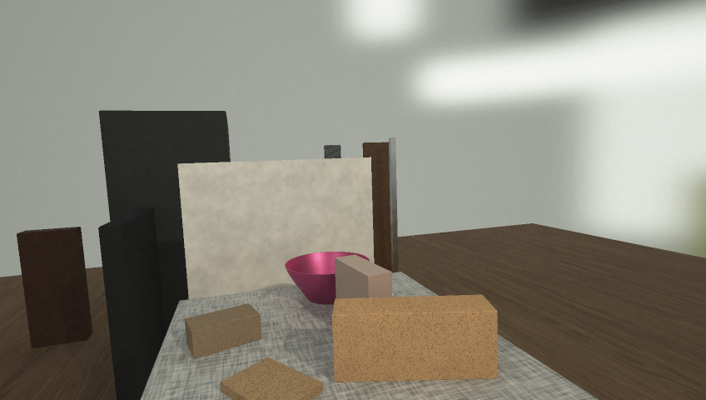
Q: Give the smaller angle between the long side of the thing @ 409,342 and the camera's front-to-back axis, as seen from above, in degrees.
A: 89°.
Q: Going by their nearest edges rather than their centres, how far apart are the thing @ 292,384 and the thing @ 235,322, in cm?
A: 8.5 cm.
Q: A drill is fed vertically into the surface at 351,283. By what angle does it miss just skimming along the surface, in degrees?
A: 0°.
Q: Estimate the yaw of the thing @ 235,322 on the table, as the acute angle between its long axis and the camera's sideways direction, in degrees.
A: 34°.
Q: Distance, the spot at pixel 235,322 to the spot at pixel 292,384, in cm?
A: 17.3 cm.
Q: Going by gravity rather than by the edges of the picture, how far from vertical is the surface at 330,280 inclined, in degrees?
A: 25°.
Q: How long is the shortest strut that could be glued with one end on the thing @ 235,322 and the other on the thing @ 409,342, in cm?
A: 14.6 cm.
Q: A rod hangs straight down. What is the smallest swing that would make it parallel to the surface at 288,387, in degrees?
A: 90°.
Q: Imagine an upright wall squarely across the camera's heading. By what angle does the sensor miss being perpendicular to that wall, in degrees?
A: 84°.
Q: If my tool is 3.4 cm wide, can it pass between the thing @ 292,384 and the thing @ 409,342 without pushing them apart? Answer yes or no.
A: No.
